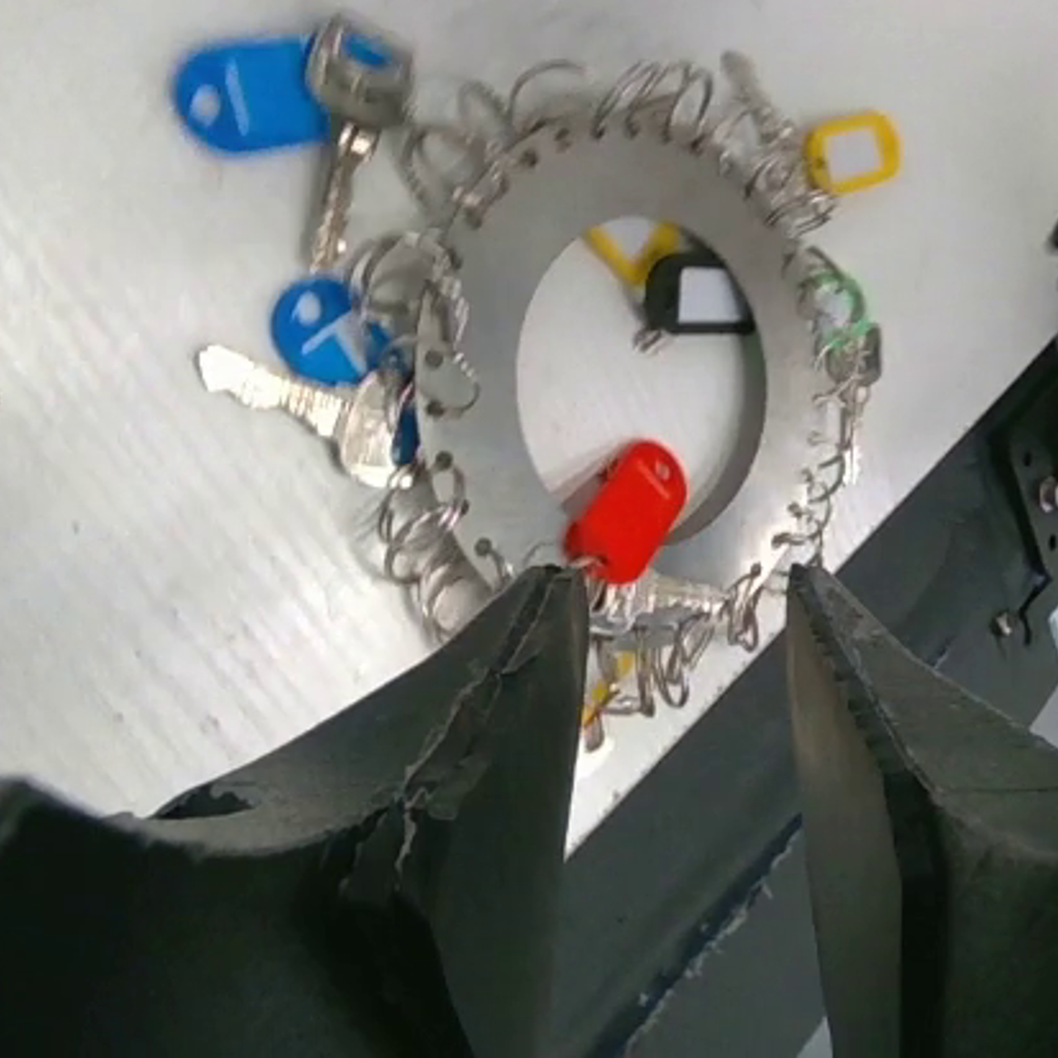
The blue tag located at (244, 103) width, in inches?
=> Roughly 1.0 in.
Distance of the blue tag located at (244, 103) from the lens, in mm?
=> Roughly 229 mm.
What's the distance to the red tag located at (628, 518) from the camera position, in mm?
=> Roughly 293 mm.
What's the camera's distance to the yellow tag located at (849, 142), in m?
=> Roughly 0.354 m.
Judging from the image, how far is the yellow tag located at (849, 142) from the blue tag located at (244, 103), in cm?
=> Roughly 19.1 cm.
